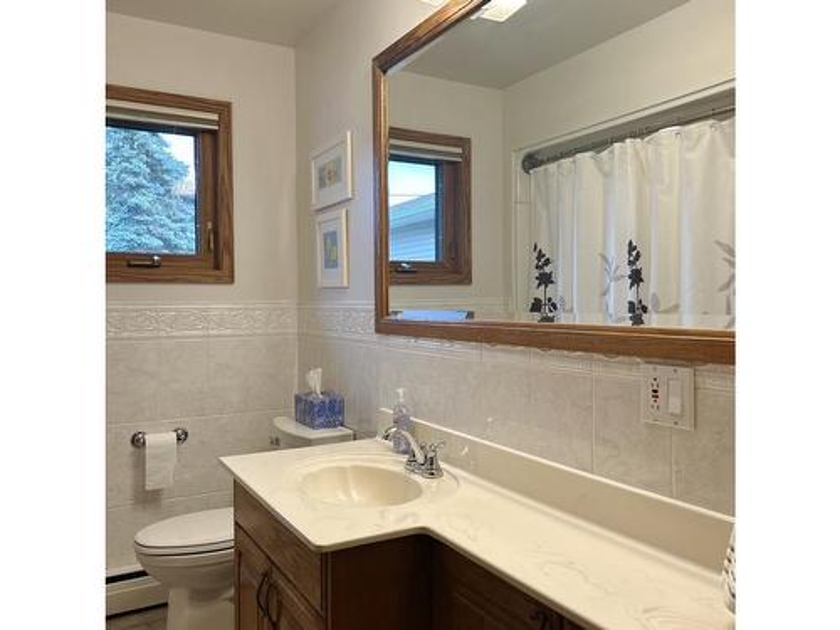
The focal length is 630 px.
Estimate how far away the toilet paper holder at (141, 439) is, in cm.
260.7
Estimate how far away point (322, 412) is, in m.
2.447
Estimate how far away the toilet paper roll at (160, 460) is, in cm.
259.0
